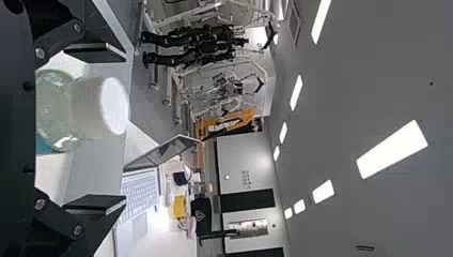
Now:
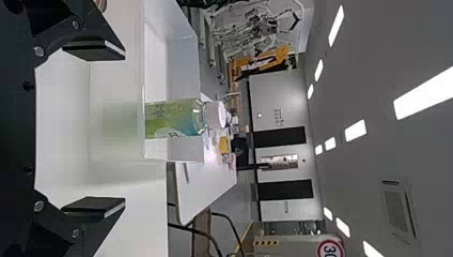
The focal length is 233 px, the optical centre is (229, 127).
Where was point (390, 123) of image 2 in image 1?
[356, 183]
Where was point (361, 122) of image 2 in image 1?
[328, 182]
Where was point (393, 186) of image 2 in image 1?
[369, 252]
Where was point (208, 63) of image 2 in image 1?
[174, 121]
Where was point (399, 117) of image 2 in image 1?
[363, 176]
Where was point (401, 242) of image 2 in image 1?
out of view
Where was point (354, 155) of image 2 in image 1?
[324, 218]
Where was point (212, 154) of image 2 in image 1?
[162, 218]
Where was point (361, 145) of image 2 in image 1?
[330, 206]
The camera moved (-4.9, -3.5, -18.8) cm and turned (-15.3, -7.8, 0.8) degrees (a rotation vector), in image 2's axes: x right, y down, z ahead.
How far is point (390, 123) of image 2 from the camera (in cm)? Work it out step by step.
Same point in image 1: (356, 183)
Lens distortion: small
Corrected for the turn = (356, 183) rotated by (15.3, 7.8, -0.8) degrees = (397, 120)
Parallax in x = 397 - 390 = 7 px, too small to triangulate
Depth by eye: about 329.5 cm
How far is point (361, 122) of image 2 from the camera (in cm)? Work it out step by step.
Same point in image 1: (328, 182)
Lens distortion: small
Corrected for the turn = (328, 182) rotated by (15.3, 7.8, -0.8) degrees = (365, 119)
Parallax in x = 365 - 361 = 4 px, too small to triangulate
Depth by eye: about 429.1 cm
